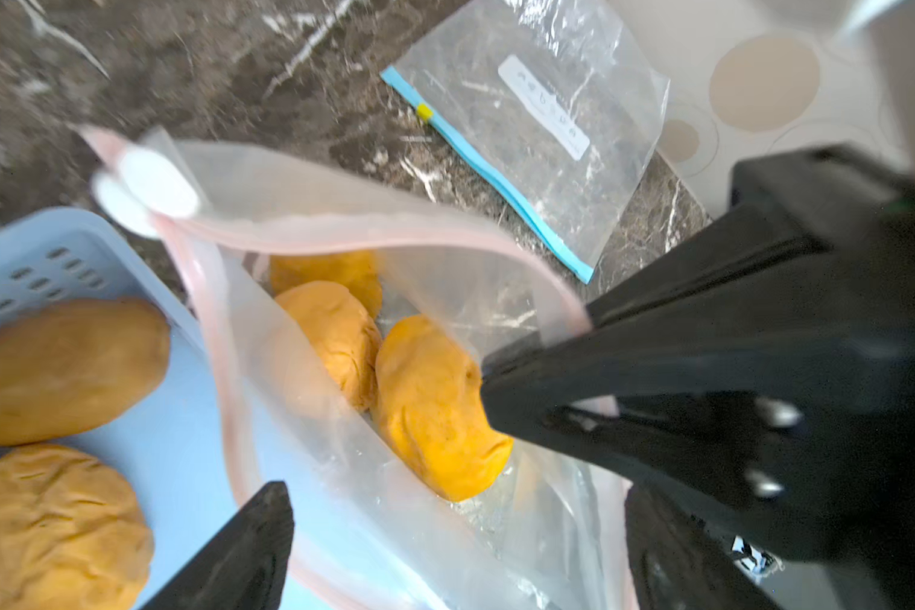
Prompt: If a marble started at the wrinkled potato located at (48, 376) and rolled straight toward the left edge of the photo, would it cross the photo's centre line?
A. yes
B. no
Response: B

Prompt: If something struck the wrinkled potato on its left as seen in the photo, would the wrinkled potato move toward the middle or the edge of the frame?
A. the middle
B. the edge
Response: A

